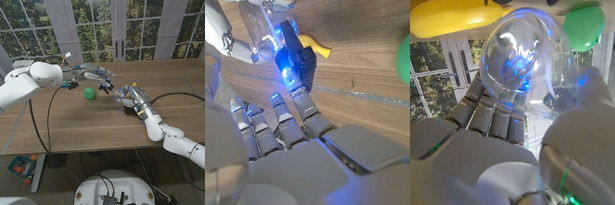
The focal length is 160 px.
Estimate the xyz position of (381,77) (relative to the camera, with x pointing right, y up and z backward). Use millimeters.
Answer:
(128, 40, -341)

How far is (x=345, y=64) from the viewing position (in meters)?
0.361

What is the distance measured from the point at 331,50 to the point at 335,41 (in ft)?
0.076

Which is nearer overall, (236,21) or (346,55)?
(346,55)

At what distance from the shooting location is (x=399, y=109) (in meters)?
0.378

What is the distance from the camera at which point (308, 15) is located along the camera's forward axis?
12.48 inches

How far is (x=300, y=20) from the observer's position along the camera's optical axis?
0.334 m

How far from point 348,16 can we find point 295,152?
26.8 cm

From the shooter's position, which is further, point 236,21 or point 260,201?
point 236,21

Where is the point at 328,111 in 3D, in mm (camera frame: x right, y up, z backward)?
(58, -26, -526)

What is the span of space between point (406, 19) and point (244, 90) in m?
0.742

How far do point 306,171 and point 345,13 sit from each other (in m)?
0.275

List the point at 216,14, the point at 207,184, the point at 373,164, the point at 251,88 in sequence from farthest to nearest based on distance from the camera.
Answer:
the point at 251,88, the point at 216,14, the point at 373,164, the point at 207,184

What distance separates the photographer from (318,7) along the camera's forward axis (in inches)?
11.78

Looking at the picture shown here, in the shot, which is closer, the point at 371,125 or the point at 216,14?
the point at 216,14

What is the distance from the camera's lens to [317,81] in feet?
1.470

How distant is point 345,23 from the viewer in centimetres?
29.8

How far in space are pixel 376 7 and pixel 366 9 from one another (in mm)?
13

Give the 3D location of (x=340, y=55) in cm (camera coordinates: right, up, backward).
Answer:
(6.0, 8.4, -34.9)

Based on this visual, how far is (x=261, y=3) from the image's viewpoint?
199 mm

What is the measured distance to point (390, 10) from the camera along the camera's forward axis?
0.844 ft

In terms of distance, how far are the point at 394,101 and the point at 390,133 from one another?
0.377 ft

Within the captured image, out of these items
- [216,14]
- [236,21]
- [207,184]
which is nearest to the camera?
[207,184]
